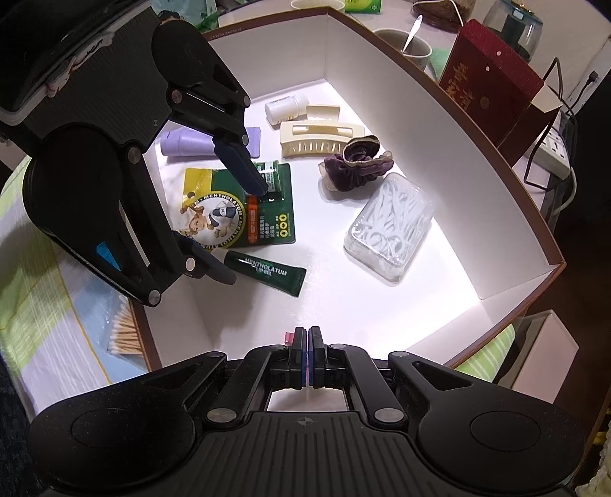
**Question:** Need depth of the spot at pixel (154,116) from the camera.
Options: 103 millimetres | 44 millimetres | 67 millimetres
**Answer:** 103 millimetres

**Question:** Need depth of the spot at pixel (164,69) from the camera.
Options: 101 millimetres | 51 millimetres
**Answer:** 101 millimetres

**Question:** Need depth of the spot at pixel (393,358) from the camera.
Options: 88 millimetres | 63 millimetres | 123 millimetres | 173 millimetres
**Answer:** 88 millimetres

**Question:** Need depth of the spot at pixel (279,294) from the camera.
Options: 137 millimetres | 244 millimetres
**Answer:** 244 millimetres

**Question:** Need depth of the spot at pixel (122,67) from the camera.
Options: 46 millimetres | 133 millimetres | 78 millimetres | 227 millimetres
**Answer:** 78 millimetres

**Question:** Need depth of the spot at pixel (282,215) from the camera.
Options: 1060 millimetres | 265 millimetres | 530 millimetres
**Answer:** 265 millimetres

